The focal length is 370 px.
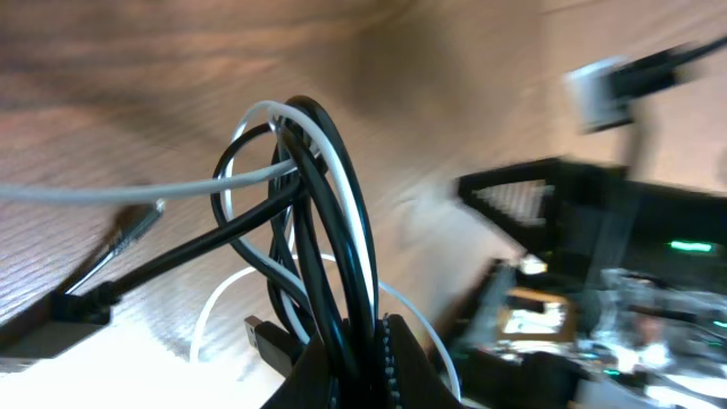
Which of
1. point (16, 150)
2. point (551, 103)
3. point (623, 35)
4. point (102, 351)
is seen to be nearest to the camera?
point (16, 150)

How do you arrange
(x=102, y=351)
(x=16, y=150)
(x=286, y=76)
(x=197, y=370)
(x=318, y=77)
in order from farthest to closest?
1. (x=318, y=77)
2. (x=286, y=76)
3. (x=197, y=370)
4. (x=102, y=351)
5. (x=16, y=150)

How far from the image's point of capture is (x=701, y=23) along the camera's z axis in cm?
58.5

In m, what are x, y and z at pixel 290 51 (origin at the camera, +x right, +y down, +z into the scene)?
(-0.057, -0.115, 0.276)

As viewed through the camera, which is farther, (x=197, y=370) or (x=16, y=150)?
(x=197, y=370)

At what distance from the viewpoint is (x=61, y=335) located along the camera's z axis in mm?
186

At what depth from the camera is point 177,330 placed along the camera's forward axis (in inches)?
9.09

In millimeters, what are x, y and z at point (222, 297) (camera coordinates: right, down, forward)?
(-99, 63, 252)

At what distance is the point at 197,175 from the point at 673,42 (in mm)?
776

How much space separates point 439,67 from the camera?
43.4cm

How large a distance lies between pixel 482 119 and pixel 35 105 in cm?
49.3

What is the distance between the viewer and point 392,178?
0.384 m

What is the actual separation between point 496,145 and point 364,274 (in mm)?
560

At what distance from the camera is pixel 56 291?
0.184 metres

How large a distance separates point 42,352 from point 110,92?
0.136 metres

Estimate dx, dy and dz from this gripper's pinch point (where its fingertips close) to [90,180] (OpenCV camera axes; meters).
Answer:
(-0.142, -0.047, 0.095)

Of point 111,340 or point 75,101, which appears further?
point 111,340

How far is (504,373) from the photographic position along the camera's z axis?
42.5 centimetres

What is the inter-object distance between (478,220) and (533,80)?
1.059 feet

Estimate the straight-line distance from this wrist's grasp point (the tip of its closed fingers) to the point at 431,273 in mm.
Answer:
381

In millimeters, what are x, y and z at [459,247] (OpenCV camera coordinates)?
(130, 59, 514)

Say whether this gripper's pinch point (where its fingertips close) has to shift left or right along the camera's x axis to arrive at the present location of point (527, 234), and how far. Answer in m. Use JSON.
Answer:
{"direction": "right", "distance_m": 0.106}

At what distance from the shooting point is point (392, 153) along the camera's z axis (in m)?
0.380

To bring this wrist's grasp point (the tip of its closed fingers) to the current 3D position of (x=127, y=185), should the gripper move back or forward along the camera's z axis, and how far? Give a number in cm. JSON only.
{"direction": "forward", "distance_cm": 10.7}

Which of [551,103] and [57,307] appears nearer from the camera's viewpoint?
[57,307]

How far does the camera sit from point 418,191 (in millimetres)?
424

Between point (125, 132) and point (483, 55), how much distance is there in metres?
0.470
